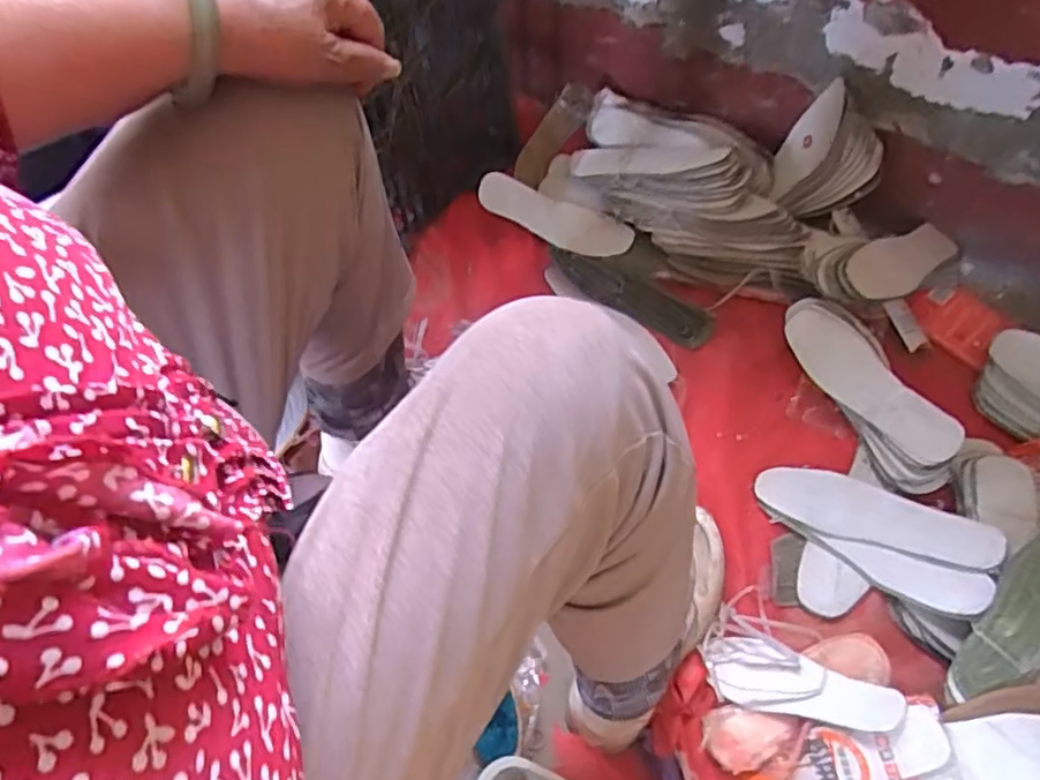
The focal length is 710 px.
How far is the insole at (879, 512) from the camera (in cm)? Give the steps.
Edges: (756, 478), (1001, 563)
True span ≈ 26.6 cm
Apparent span = √((1001 - 756)² + (563 - 478)²) = 259 px
Distance from the camera = focal length · true span / apparent span = 710 · 26.6 / 259 = 72.9 cm
